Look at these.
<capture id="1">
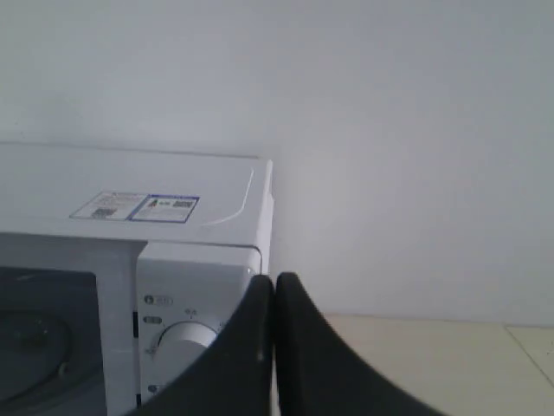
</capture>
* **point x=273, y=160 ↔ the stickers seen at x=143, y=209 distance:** 24.7 cm
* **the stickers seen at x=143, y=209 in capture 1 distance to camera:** 36.1 cm
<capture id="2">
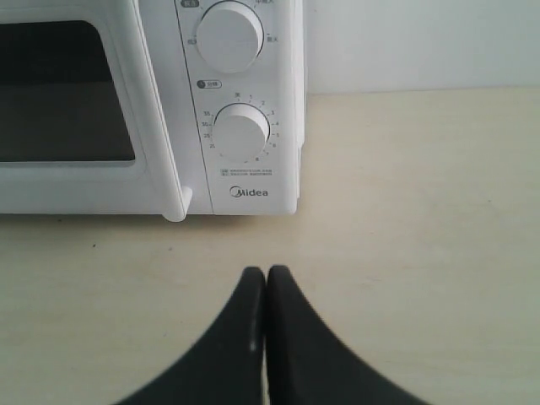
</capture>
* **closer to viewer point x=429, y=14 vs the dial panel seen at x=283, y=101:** the dial panel seen at x=283, y=101
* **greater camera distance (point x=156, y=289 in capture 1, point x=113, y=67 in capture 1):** point x=113, y=67 in capture 1
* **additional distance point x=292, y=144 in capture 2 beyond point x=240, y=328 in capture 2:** 26.2 cm
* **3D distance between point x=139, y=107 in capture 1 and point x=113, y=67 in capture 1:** 5.7 cm
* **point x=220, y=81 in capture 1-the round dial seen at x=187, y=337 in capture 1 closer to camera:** the round dial seen at x=187, y=337 in capture 1
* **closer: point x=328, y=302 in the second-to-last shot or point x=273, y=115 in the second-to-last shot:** point x=273, y=115 in the second-to-last shot
